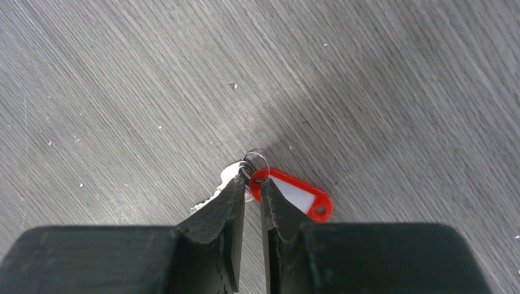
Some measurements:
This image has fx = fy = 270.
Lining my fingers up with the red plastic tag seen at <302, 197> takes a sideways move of 28 mm to the right.
